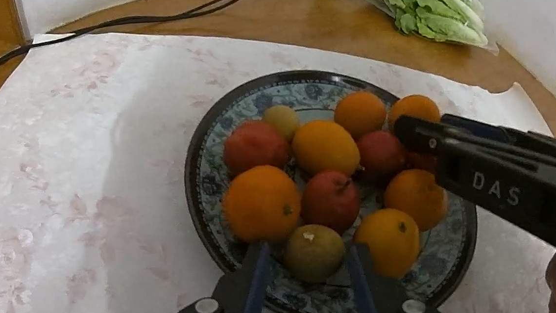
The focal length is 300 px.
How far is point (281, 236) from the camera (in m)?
0.128
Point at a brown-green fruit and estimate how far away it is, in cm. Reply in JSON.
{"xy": [315, 247], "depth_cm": 12.4}
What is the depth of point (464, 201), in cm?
17.7
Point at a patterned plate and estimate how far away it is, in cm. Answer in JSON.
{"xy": [326, 305], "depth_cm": 12.7}
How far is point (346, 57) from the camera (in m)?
0.281
